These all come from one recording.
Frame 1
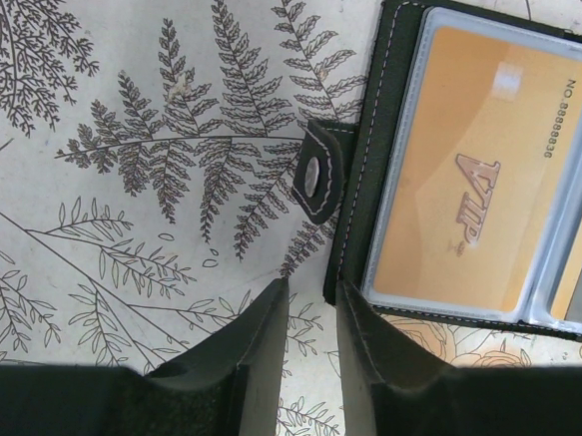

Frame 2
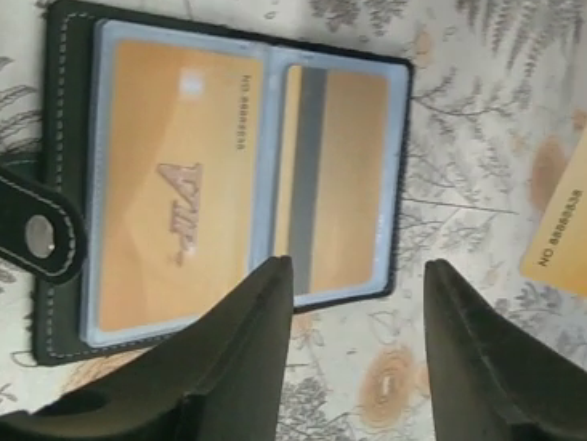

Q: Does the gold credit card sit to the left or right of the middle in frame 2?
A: left
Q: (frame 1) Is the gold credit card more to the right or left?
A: right
